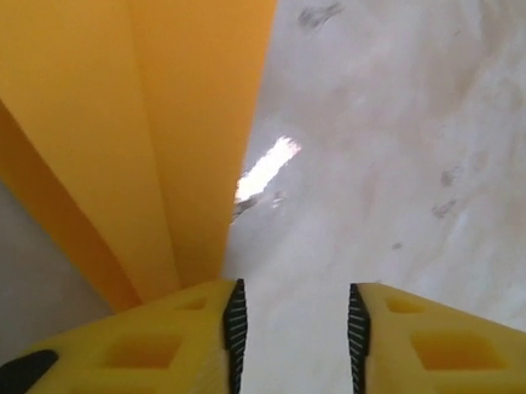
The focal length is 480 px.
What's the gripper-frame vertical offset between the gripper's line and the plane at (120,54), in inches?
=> 1.8 up
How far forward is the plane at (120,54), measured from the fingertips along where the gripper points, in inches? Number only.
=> 0.7
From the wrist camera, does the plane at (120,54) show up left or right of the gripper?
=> left
